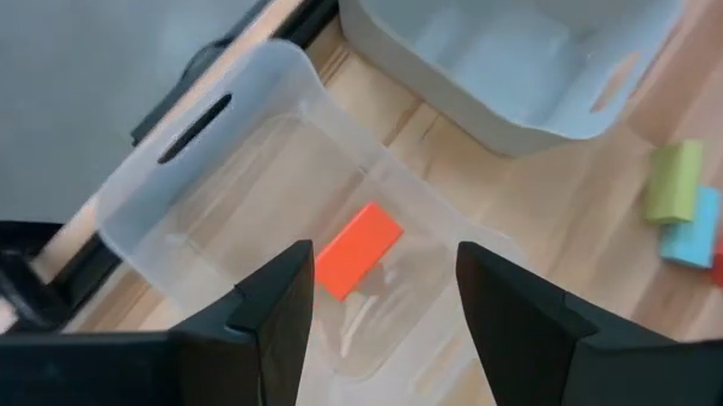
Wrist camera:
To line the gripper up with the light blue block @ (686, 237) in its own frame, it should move 9 inches right and 3 inches down.
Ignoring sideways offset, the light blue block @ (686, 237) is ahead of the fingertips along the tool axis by 7 inches.
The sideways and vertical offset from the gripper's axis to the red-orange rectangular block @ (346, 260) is 1 inch to the left and 3 inches down.
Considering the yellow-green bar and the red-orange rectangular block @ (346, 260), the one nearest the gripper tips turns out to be the red-orange rectangular block.
